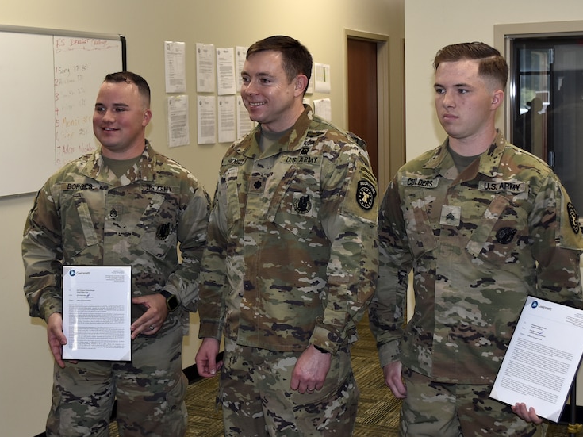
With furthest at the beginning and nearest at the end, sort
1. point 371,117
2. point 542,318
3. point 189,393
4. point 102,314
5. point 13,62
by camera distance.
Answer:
point 371,117
point 189,393
point 13,62
point 102,314
point 542,318

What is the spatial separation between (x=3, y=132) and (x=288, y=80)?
1834 millimetres

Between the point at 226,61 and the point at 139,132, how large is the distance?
2542mm

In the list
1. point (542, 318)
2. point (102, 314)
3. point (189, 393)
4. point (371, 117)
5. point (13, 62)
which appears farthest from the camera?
point (371, 117)

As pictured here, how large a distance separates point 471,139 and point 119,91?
47.1 inches

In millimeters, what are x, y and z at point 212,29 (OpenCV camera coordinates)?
(-501, -1192, 5067)

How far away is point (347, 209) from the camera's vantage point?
2.21 m

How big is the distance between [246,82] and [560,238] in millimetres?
993

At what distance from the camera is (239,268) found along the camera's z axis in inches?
92.3

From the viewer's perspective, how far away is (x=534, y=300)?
6.83 ft

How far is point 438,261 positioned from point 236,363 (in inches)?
25.7

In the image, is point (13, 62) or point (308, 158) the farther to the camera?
point (13, 62)

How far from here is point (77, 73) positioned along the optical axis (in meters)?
4.02

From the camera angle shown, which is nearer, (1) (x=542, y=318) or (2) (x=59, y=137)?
(1) (x=542, y=318)

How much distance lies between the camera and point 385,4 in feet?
25.0

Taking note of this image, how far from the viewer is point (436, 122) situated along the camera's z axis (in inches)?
157

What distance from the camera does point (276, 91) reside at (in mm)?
2315

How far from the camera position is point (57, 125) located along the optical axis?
3.91 metres

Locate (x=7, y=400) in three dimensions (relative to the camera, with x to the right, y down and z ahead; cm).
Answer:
(-131, 84, 372)

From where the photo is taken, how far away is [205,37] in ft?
16.4

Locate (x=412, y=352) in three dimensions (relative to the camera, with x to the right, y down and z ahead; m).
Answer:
(0.34, 0.38, 2.27)

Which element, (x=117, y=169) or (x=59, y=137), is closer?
(x=117, y=169)

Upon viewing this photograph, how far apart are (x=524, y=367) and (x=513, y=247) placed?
326 mm
